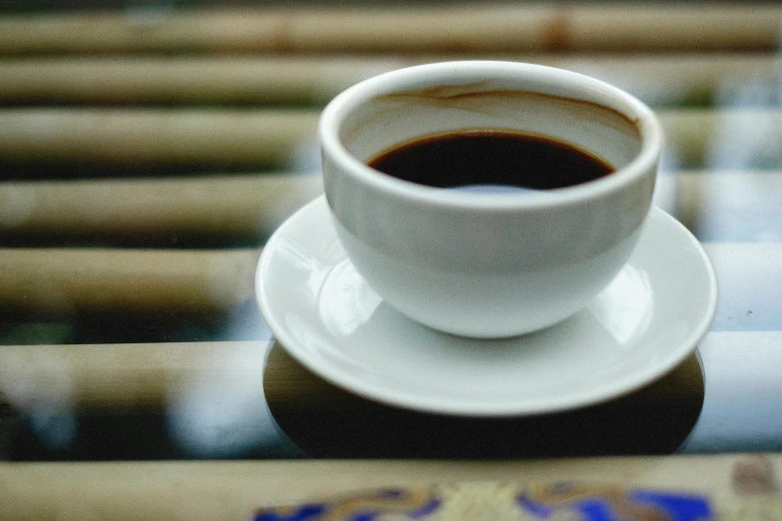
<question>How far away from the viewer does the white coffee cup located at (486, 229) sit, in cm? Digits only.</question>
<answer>29.4</answer>
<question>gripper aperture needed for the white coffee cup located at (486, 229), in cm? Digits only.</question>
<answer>9.0</answer>
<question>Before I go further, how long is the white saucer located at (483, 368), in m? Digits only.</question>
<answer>0.130</answer>
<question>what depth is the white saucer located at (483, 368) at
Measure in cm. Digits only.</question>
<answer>32.2</answer>
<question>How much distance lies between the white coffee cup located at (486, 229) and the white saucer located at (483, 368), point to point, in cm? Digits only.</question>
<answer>4.9</answer>
